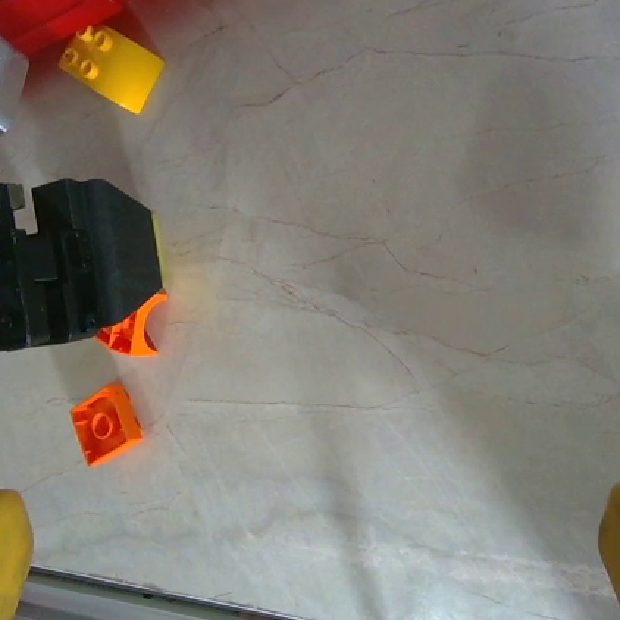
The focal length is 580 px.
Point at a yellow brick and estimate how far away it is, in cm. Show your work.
Pixel: (110, 65)
Endpoints: (97, 92), (127, 38)
Size in the image = sqrt((127 - 97)^2 + (92 - 38)^2) = 62 px
Physical size ≈ 3.2 cm
Depth = focal length * physical size / size in the image = 580 * 3.2 / 62 = 29.9 cm
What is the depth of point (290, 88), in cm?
26.9
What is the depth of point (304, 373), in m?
0.255
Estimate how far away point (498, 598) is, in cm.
21.3
